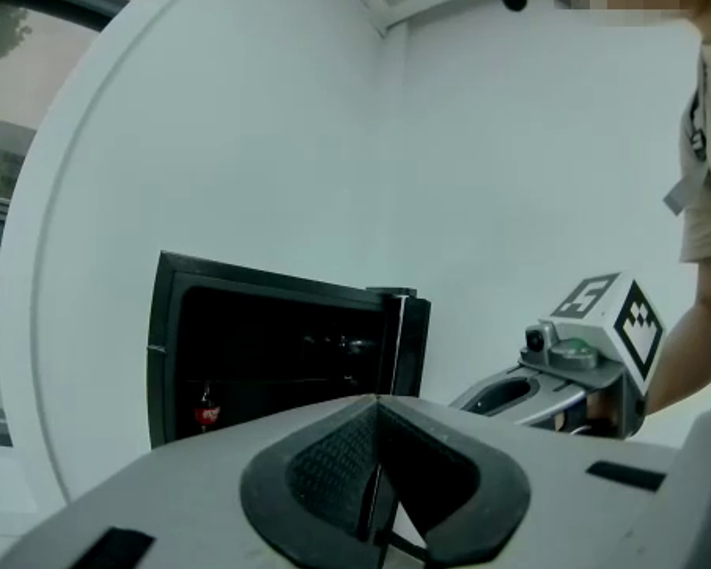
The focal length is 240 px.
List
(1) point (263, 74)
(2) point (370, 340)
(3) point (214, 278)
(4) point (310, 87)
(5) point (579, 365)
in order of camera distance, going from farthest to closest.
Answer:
(4) point (310, 87)
(1) point (263, 74)
(2) point (370, 340)
(3) point (214, 278)
(5) point (579, 365)

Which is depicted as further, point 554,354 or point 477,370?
point 477,370

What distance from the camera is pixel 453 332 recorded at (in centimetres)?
69.9

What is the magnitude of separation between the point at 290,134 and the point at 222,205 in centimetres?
34.1

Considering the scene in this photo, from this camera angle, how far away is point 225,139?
56.1 cm

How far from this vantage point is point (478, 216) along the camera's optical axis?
0.699 metres

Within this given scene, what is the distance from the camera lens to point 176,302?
234 mm

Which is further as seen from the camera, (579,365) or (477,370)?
(477,370)

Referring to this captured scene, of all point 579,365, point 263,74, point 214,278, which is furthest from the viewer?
point 263,74

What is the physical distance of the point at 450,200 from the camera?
76.2 centimetres

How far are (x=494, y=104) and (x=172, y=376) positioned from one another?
1.189 m

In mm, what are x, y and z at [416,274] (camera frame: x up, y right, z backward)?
(36, 210, -806)

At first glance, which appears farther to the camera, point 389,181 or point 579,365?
point 389,181

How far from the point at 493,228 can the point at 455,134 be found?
42.3 cm

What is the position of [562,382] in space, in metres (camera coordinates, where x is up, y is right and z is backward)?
(-0.075, 0.154, -0.134)

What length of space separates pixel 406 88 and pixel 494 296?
1057 millimetres

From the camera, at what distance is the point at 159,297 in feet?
0.731

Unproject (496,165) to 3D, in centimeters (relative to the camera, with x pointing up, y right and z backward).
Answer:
(40.8, 47.5, -68.0)

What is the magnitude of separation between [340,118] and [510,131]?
2.139ft

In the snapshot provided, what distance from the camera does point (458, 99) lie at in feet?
2.584

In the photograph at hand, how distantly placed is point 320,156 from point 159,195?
0.538 m

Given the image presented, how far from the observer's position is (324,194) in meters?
0.820

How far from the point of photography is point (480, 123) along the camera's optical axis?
72.4 cm
